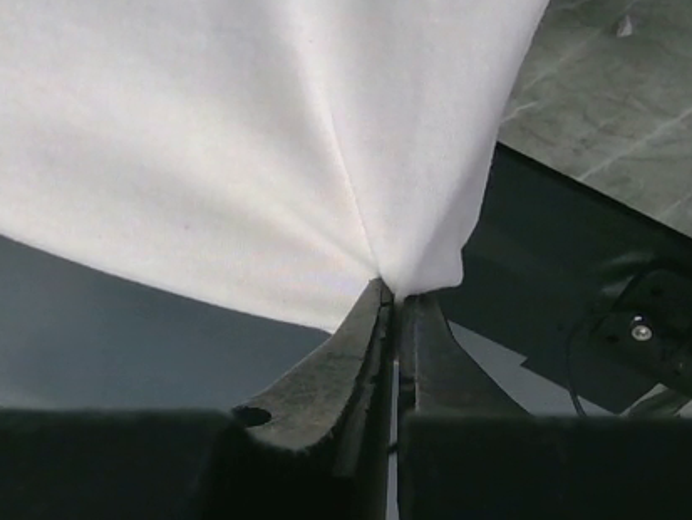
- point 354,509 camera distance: 63 mm.
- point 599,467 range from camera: 31 mm.
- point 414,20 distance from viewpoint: 161 mm.
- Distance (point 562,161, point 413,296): 191 mm.
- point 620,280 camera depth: 321 mm.
